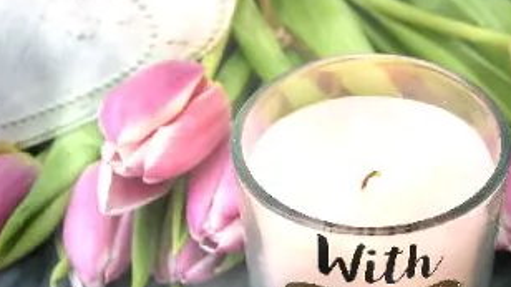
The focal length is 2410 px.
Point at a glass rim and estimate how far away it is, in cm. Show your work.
Pixel: (370, 231)
Endpoints: (231, 151), (510, 148)
Span in the image = sqrt((510 - 231)^2 + (151 - 148)^2) = 279 px
Actual span ≈ 7.5 cm
Depth = focal length * actual span / span in the image = 2410 * 7.5 / 279 = 64.8 cm
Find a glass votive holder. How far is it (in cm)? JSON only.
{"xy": [369, 238], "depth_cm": 63.0}
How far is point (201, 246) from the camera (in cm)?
69.9
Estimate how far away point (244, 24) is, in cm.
73.9
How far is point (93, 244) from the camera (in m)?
0.691
